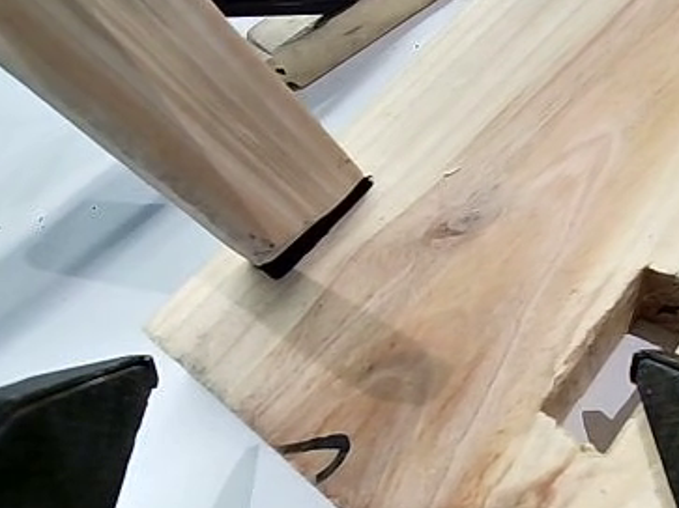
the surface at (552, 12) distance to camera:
7 inches
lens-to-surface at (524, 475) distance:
4 inches
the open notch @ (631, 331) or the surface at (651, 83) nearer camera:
the open notch @ (631, 331)
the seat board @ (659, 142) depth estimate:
5 inches
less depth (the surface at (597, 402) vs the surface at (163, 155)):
the surface at (597, 402)
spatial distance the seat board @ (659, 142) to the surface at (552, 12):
3 inches
